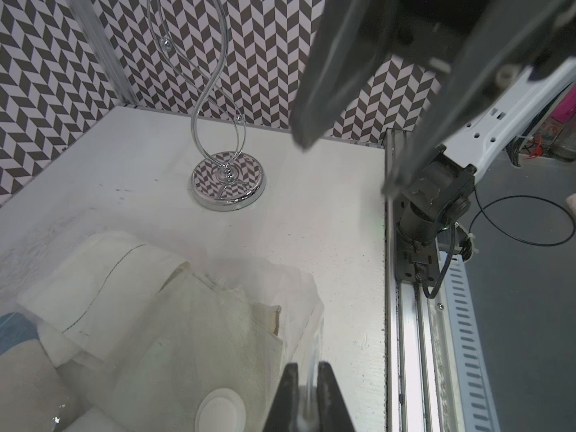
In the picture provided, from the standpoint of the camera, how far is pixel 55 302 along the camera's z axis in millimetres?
321

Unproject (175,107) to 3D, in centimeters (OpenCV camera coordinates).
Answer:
(-31.0, -27.9, 68.4)

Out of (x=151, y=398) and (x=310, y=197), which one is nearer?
(x=151, y=398)

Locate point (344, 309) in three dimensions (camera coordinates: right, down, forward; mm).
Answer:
(83, 129, 350)

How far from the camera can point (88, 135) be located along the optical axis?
0.572 m

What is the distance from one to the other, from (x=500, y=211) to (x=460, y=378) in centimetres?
31.9

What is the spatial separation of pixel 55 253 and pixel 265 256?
1.126 ft

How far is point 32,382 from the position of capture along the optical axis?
0.274 meters

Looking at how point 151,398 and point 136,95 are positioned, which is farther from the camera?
point 136,95

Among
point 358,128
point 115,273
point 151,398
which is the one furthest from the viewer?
point 358,128

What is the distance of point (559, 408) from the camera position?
0.282 metres

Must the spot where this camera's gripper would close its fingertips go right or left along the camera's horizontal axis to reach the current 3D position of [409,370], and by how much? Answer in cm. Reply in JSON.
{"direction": "right", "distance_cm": 15.7}

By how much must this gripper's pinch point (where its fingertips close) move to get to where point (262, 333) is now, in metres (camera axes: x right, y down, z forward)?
(-0.035, 0.093, 0.224)

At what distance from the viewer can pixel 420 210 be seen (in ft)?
1.181

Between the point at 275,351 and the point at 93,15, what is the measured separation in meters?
0.767

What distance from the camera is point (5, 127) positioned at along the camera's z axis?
18.17 inches

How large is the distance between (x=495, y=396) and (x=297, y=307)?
0.266m

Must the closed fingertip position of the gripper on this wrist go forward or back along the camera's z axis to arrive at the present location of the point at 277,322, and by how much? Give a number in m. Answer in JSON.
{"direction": "forward", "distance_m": 0.237}

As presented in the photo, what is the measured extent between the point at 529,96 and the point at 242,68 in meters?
0.516

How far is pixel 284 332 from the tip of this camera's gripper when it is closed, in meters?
0.250

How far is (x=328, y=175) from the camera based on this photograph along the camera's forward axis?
1.668ft

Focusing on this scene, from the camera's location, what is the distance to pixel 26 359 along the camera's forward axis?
0.285 meters

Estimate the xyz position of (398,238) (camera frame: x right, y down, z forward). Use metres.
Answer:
(0.187, 0.036, 0.406)

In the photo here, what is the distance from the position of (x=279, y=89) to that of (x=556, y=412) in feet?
2.257

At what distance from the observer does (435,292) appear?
12.77 inches

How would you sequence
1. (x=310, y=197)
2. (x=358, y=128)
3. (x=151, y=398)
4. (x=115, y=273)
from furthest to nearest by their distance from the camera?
(x=358, y=128)
(x=310, y=197)
(x=115, y=273)
(x=151, y=398)

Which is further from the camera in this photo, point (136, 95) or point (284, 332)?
point (136, 95)
